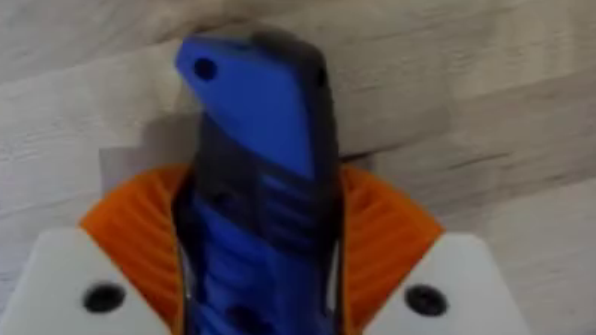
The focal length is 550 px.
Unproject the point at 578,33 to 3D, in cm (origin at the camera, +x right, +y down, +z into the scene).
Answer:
(9.9, -4.8, 20.2)

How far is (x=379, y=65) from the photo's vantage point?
19.5cm

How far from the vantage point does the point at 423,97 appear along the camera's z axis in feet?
0.67

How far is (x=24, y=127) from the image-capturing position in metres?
0.18

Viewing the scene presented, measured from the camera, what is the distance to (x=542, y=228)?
0.785 feet

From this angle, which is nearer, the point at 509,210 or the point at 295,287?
the point at 295,287

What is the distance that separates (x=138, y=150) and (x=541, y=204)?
16.2 cm

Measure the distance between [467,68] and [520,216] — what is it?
71 mm

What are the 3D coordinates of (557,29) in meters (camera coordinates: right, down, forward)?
(0.091, -0.049, 0.200)

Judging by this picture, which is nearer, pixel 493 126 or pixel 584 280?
pixel 493 126

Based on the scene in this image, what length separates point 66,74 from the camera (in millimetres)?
177

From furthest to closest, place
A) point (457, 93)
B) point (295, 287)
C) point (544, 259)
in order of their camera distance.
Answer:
point (544, 259)
point (457, 93)
point (295, 287)

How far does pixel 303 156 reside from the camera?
16.1 cm

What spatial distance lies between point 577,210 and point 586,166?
20 mm

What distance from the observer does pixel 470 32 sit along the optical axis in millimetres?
195

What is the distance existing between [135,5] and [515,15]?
0.13m

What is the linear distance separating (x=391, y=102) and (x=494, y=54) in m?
0.04

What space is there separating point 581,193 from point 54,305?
20.7 centimetres

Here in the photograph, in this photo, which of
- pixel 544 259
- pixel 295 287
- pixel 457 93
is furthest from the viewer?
pixel 544 259

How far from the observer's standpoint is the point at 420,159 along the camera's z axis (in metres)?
0.21

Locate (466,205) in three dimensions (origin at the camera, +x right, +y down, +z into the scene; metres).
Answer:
(0.067, 0.015, 0.228)

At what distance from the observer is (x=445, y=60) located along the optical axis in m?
0.20
